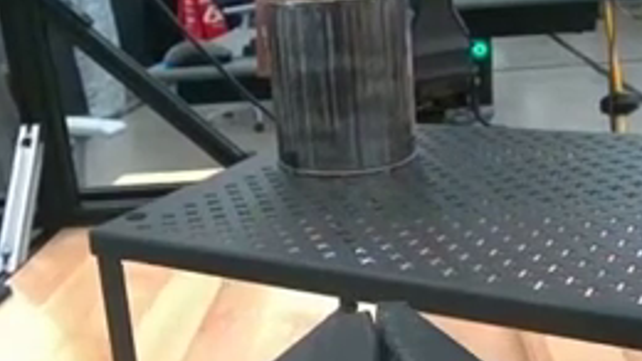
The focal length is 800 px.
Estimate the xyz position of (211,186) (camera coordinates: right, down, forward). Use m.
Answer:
(-0.056, 0.003, 0.406)

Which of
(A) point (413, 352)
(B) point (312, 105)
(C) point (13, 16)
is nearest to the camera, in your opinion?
(A) point (413, 352)

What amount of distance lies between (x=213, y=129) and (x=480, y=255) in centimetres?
50.6

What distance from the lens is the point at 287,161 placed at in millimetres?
430

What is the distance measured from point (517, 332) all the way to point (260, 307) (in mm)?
184

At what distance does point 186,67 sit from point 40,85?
1.855ft

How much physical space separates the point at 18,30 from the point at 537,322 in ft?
2.073

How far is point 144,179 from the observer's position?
892 millimetres

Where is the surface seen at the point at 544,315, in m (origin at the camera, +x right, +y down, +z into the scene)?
(0.070, 0.042, 0.253)

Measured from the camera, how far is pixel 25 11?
0.742 metres

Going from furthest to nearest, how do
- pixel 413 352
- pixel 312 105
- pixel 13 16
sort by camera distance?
1. pixel 13 16
2. pixel 312 105
3. pixel 413 352

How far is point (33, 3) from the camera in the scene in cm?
74.1

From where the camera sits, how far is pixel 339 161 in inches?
16.29

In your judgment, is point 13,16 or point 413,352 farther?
point 13,16

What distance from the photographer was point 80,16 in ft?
2.484

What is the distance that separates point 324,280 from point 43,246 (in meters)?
0.543

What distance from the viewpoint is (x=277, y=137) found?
432mm

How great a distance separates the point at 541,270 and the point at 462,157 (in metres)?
0.153

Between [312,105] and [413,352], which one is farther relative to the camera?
[312,105]

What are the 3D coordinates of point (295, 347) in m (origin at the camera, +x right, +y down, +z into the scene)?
(-0.017, 0.107, 0.511)

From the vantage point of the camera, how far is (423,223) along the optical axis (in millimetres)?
333

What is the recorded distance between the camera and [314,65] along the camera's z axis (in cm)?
39.9
